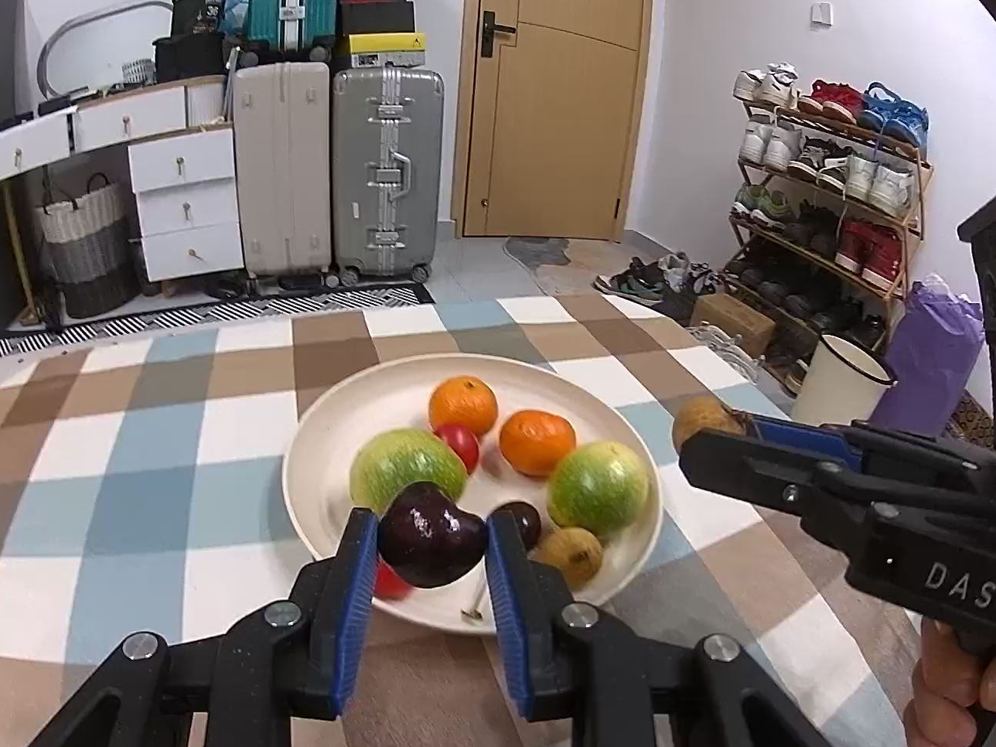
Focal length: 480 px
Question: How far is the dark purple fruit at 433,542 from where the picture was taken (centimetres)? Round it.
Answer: 11 centimetres

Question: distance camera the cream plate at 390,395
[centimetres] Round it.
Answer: 30 centimetres

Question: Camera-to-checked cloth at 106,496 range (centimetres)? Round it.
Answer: 23 centimetres

